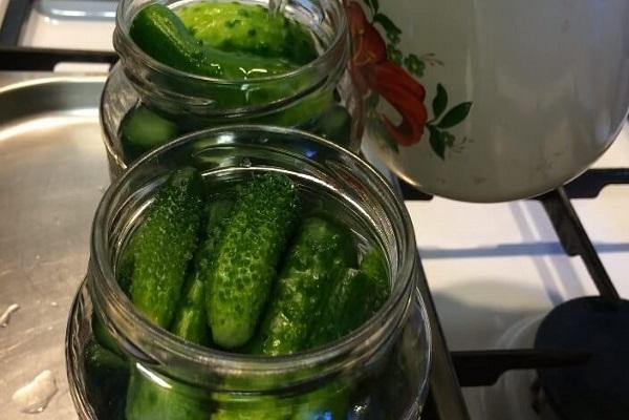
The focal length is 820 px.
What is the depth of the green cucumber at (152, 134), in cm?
39.7
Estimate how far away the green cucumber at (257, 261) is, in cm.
31.0
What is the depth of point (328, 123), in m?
0.422
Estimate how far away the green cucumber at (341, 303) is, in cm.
30.5
